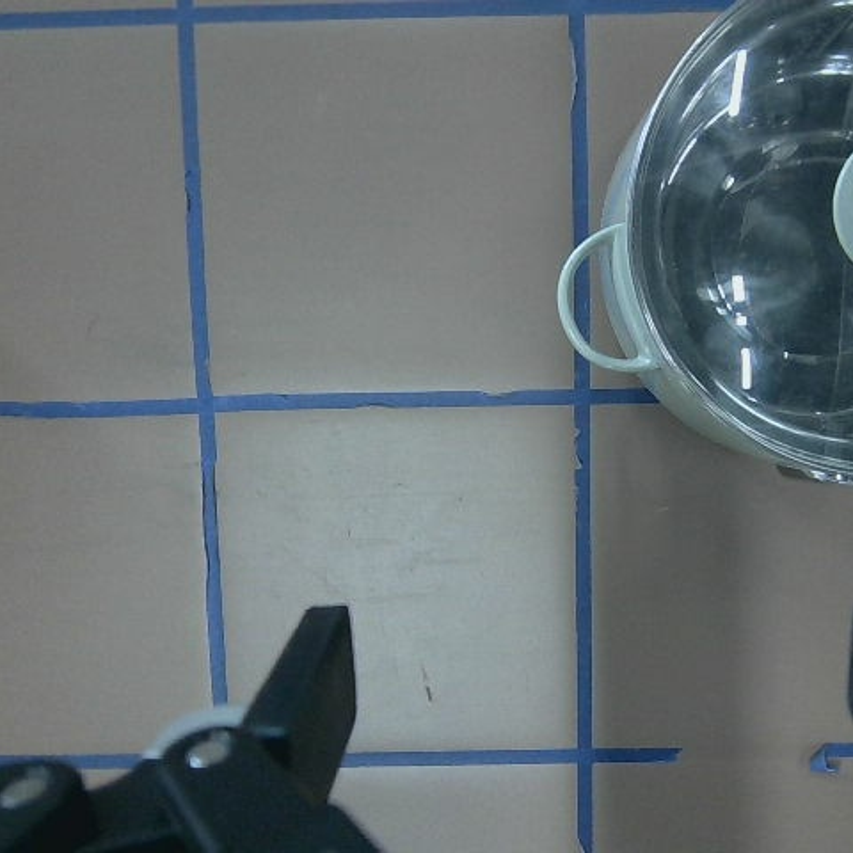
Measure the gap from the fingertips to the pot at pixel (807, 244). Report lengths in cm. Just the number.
37
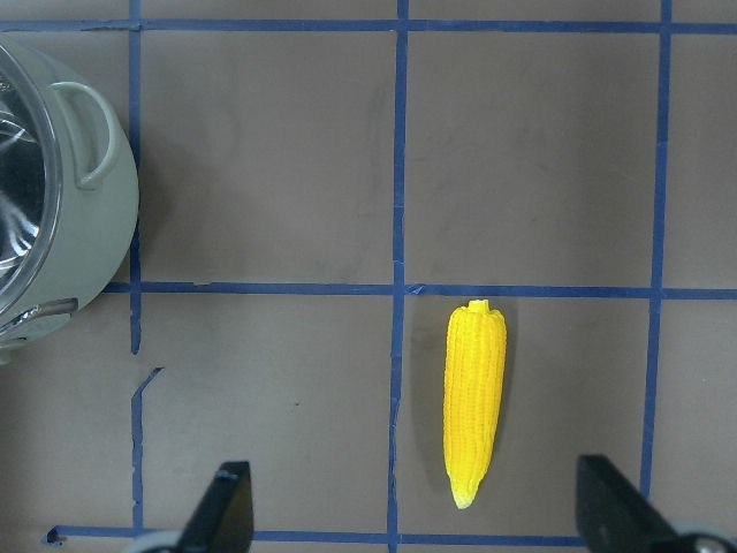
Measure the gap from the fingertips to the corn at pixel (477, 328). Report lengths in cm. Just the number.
30
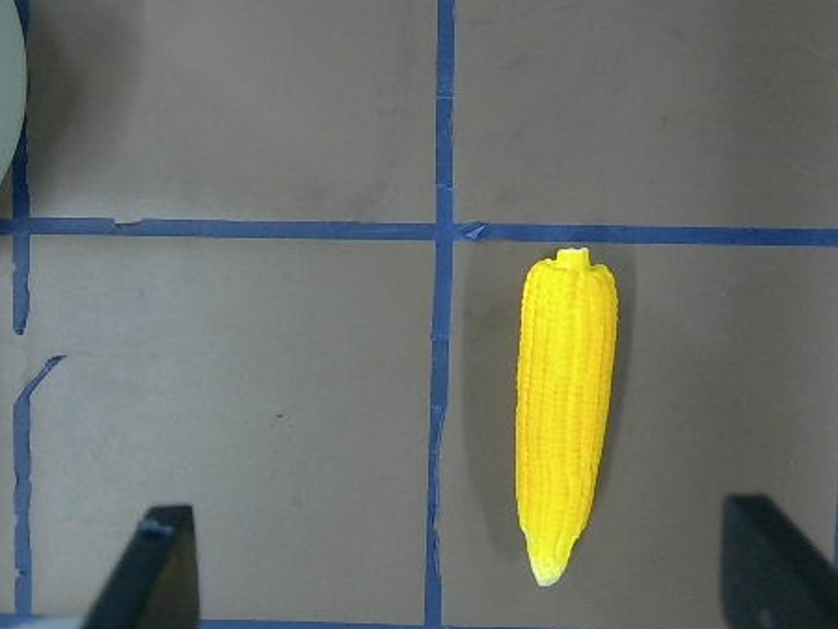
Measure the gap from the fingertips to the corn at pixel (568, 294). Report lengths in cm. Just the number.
30
